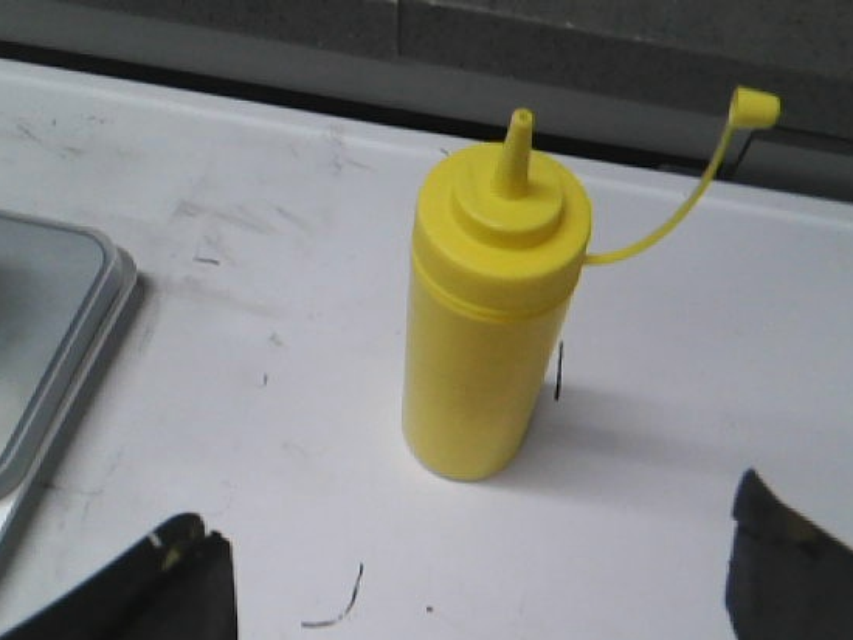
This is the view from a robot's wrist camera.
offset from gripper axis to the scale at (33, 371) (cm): left: 19.9 / down: 5.9
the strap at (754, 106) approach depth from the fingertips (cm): 12.4
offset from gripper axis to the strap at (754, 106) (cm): right: 7.7 / up: 6.0
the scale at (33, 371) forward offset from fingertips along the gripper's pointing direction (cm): 22.6
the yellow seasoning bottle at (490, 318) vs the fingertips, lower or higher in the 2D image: higher
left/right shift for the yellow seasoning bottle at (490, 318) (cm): right: 0.6
